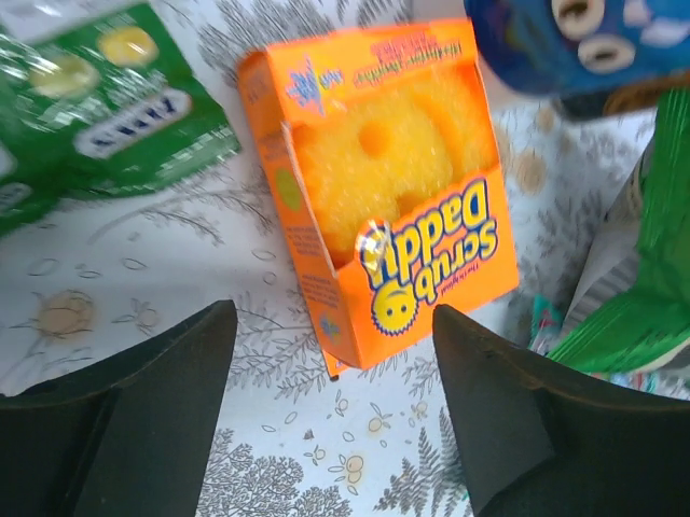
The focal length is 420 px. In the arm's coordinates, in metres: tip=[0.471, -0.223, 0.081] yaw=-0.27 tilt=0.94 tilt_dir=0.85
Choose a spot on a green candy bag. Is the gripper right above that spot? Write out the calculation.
Green candy bag: at (638, 333)
Going straight down, the gripper lands at: (269, 293)
Offset right in the picture ≈ 0.185 m
Offset up in the picture ≈ -0.026 m
Picture right, in the arm's axes = (cos(yaw), sin(yaw)) = (cos(-0.27), sin(-0.27)) = (0.964, -0.267)
Picture up, in the arm's axes = (-sin(yaw), cos(yaw)) = (0.267, 0.964)
Move = offset right · picture right + offset up · picture up = 0.185 · (0.964, -0.267) + (-0.026) · (0.267, 0.964) = (0.171, -0.074) m
New position = tip + move = (0.471, -0.223) + (0.171, -0.074) = (0.642, -0.297) m
Length of the move = √(0.171² + (-0.074)²) = 0.186 m
Lined up (within 0.02 m)? 0.186 ≥ 0.02, so no
